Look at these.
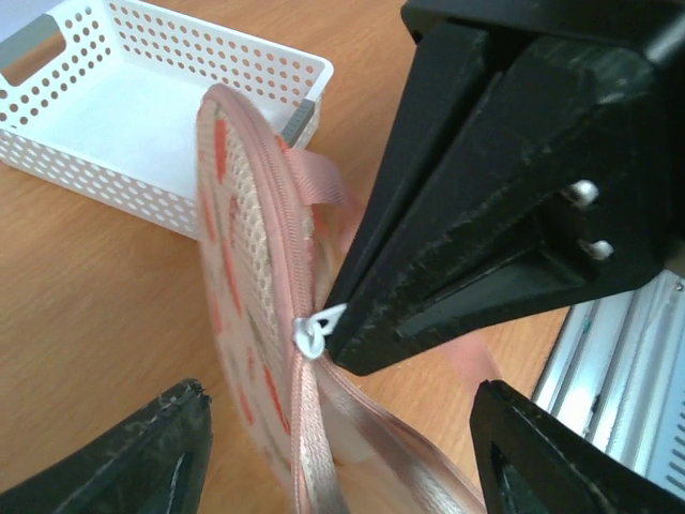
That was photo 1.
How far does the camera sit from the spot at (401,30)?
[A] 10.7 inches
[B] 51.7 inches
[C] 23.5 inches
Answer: C
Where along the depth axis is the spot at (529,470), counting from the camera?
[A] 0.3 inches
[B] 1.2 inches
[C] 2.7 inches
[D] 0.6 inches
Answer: C
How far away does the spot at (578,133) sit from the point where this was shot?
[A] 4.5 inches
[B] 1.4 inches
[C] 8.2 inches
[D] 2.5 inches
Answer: D
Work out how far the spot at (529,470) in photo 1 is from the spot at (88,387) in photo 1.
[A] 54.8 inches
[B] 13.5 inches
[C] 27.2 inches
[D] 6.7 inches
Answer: B
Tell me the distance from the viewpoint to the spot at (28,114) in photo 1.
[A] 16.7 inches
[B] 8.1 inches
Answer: A
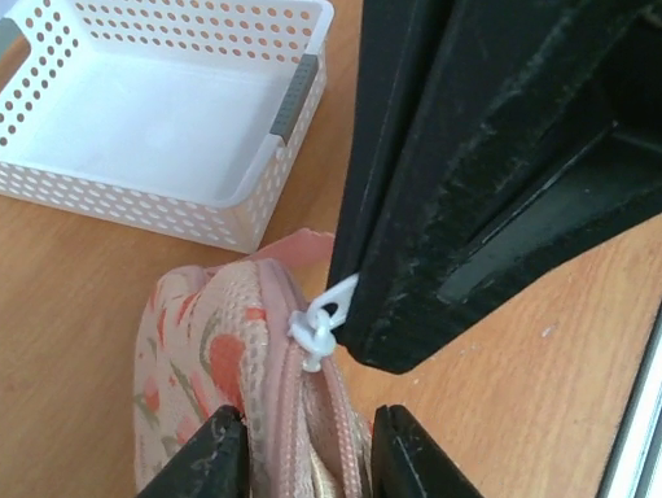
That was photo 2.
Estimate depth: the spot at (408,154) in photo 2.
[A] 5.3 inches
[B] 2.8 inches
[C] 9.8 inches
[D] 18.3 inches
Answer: B
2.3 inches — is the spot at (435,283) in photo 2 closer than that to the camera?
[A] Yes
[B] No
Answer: B
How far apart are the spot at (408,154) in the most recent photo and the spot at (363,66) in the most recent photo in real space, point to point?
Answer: 0.7 inches
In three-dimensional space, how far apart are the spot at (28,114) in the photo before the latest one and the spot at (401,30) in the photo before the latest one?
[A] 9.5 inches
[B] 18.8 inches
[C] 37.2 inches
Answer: B
